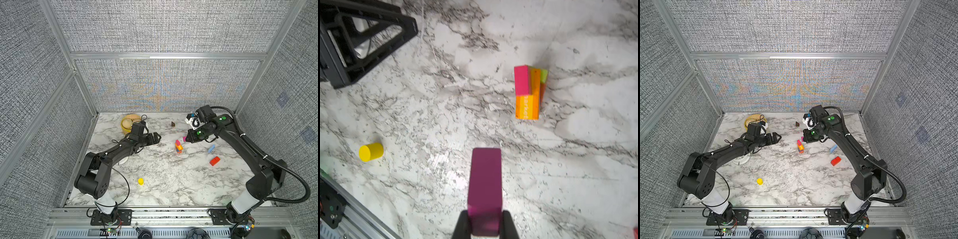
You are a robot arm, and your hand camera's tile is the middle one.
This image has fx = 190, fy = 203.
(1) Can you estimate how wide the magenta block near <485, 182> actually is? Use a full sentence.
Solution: To grasp the magenta block near <485, 182>, the gripper must open about 1.5 cm.
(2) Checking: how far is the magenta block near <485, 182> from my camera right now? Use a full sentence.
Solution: Looking through the camera, the magenta block near <485, 182> is about 8.6 cm away.
